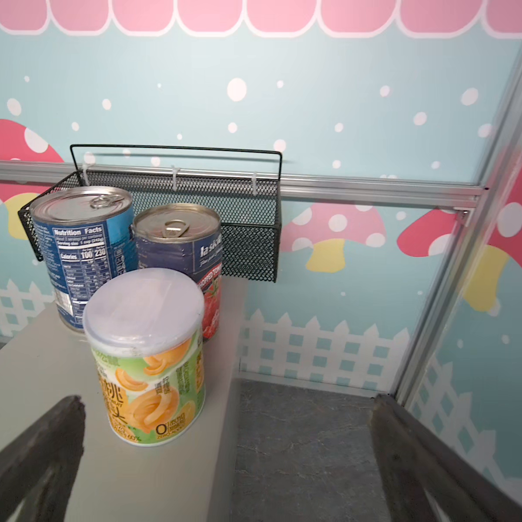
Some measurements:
Looking down the gripper's axis, the fingertips are behind the dark blue can at 81,218 by 16.0 cm.
Pointing the fingers straight at the dark blue can at 81,218 calls for a shift of 11.4 cm to the left and 0.2 cm up.
